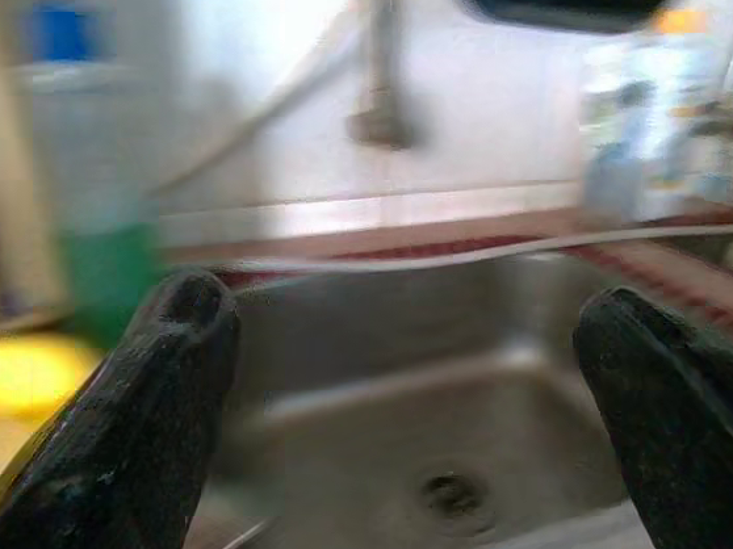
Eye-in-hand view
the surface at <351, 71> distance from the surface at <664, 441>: 489 millimetres
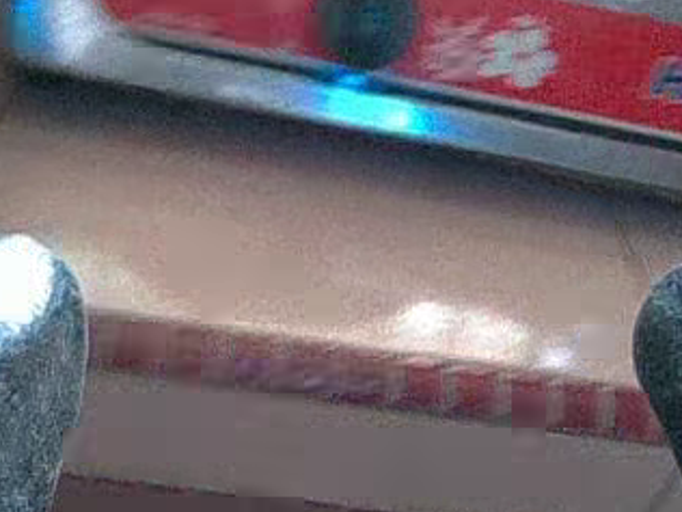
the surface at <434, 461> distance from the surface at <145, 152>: 166 millimetres
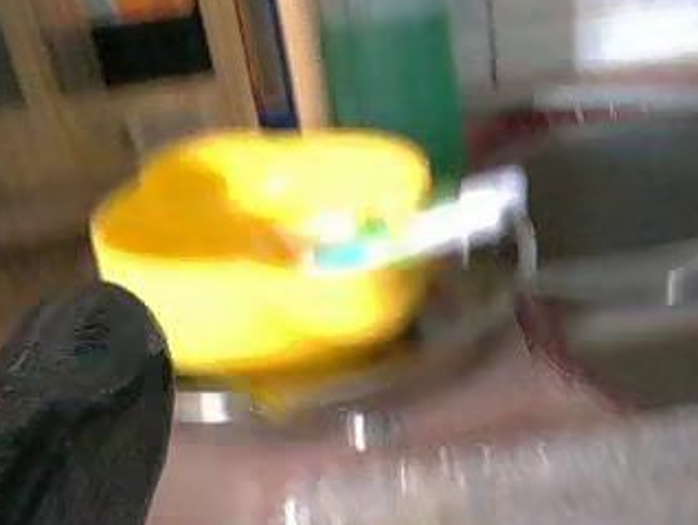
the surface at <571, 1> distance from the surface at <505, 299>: 369 millimetres
